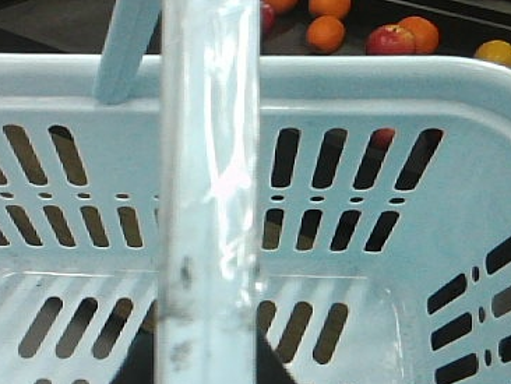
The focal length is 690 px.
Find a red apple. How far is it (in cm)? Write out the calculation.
Location: (391, 39)
Edges: (367, 39), (413, 39)
Size in pixels = 413 - 367 = 46 px
Physical size ≈ 8.5 cm
Depth = focal length · physical size / size in pixels = 690 · 8.5 / 46 = 127.5 cm
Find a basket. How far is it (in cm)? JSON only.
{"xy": [397, 74], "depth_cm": 22.4}
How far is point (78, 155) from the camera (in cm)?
28.6
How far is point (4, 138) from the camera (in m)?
0.261
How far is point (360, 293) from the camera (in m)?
0.342
